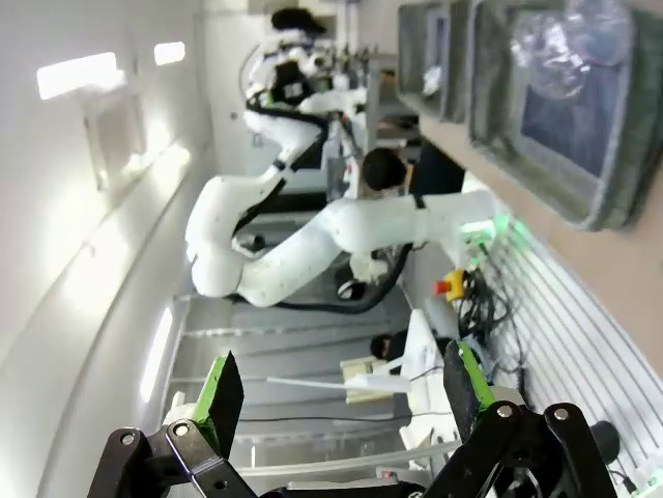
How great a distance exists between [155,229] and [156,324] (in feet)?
2.911

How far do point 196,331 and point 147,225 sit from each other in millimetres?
1192

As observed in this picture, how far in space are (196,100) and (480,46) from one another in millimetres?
4696

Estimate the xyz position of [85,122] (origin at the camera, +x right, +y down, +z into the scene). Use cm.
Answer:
(-161.0, -89.0, 205.9)

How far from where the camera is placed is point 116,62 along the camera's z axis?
7.782 feet

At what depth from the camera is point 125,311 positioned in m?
2.667

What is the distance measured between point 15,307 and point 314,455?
2.396 meters

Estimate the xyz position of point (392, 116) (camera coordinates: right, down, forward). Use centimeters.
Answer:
(40.8, -88.4, 227.2)

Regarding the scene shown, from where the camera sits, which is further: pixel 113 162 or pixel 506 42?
pixel 113 162

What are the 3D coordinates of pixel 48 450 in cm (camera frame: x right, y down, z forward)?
(-151.1, 104.7, 144.8)

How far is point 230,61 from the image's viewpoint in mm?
4631

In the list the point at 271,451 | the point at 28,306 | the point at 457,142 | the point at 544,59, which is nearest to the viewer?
the point at 544,59

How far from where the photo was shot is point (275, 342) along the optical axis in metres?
3.641

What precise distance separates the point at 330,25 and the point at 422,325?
497.4cm

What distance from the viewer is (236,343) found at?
3.581 m

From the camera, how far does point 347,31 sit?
4.732 metres

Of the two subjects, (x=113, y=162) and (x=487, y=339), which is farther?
(x=113, y=162)

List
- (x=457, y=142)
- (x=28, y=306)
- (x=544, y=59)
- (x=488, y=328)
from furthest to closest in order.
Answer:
(x=28, y=306) > (x=488, y=328) > (x=457, y=142) > (x=544, y=59)

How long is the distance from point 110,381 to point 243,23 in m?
4.561

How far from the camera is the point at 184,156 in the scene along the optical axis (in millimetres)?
4071

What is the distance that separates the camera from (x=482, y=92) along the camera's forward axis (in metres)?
0.472

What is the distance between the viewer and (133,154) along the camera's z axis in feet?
9.173

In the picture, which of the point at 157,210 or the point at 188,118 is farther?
the point at 188,118
